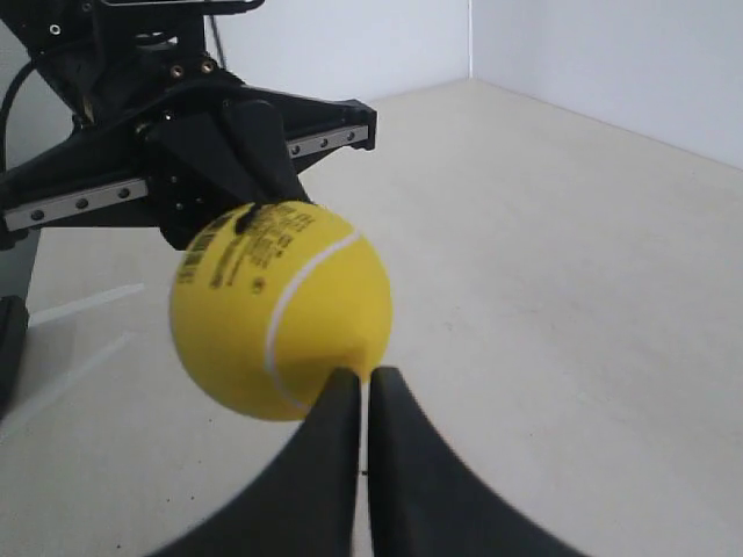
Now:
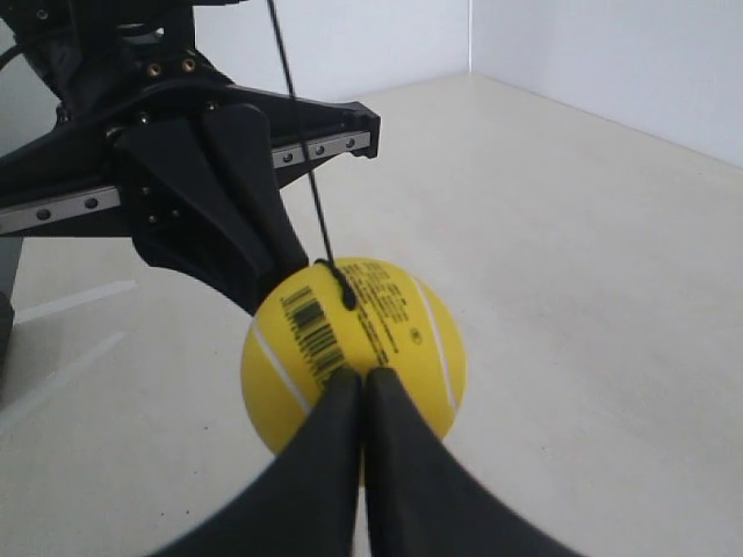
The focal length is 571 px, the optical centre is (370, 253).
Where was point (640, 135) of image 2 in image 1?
[636, 135]
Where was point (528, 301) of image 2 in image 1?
[521, 297]
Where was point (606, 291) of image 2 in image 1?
[597, 287]
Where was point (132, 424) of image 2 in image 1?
[140, 418]
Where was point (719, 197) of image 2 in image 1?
[711, 195]
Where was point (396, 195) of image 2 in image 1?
[396, 198]
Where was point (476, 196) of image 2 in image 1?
[474, 198]
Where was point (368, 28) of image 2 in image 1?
[369, 36]
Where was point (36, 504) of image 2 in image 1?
[49, 493]
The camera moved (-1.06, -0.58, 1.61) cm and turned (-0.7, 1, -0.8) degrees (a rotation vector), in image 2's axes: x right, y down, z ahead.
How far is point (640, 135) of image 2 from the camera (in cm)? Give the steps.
Match in image 1: (636, 135)
Lens distortion: small
With the camera's turn undone = (636, 135) rotated by (0.7, -1, 0.8) degrees = (626, 132)
Parallax in x = 626 - 640 = -14 px
Pixels from centre = 626 - 370 = 256 px
Depth = (focal length * move right - pixels from centre * move ahead) / parallax = (571 * (-1.06) - 256 * 1.61) / (-14) = (-605.26 - 412.16) / (-14) = -1017.42 / (-14) = 72.7 cm
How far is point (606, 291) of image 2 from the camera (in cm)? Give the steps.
Match in image 1: (597, 287)
Lens distortion: small
With the camera's turn undone = (597, 287) rotated by (0.7, -1, 0.8) degrees = (585, 283)
Parallax in x = 585 - 606 = -21 px
Pixels from centre = 585 - 370 = 215 px
Depth = (focal length * move right - pixels from centre * move ahead) / parallax = (571 * (-1.06) - 215 * 1.61) / (-21) = (-605.26 - 346.15) / (-21) = -951.41 / (-21) = 45.3 cm
